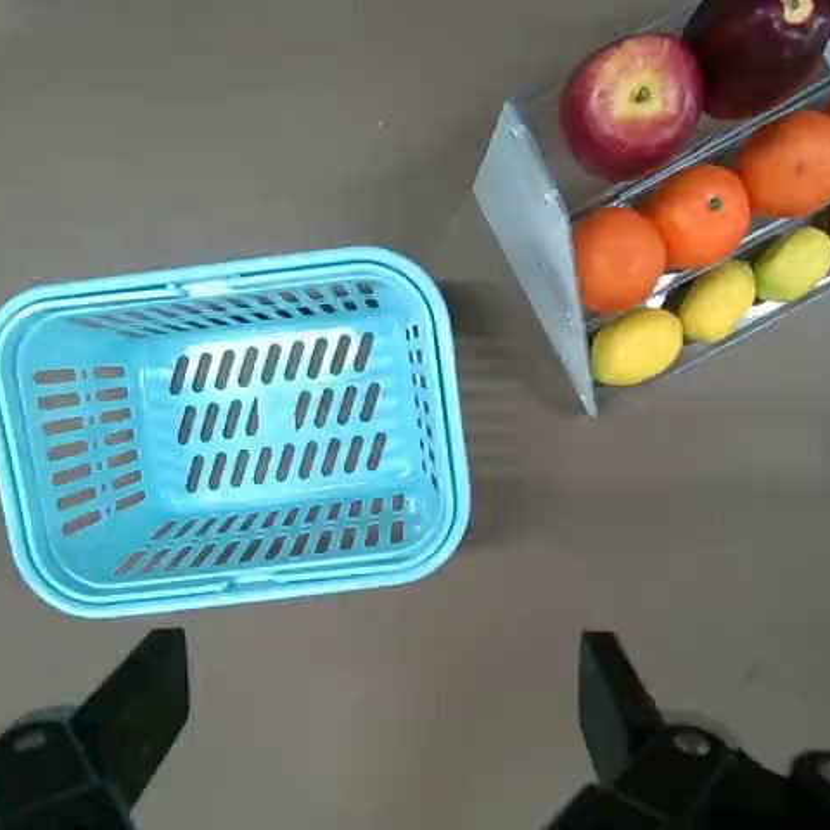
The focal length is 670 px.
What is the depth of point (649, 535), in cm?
65.0
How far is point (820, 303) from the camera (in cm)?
62.8
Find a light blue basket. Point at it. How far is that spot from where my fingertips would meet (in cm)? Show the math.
Where the fingertips would meet: pixel (387, 642), depth ≈ 15.6 cm
Light blue basket: pixel (222, 433), depth ≈ 63.5 cm
Forward = object depth - fingertip depth = 63.5 - 15.6 = 47.9 cm
Right of the fingertips ≈ -18.2 cm
Down from the fingertips ≈ -4.3 cm
Straight-line distance = sqrt(forward^2 + right^2 + down^2) = sqrt(47.9^2 + (-18.2)^2 + (-4.3)^2) = 51.4 cm
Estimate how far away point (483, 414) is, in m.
0.64
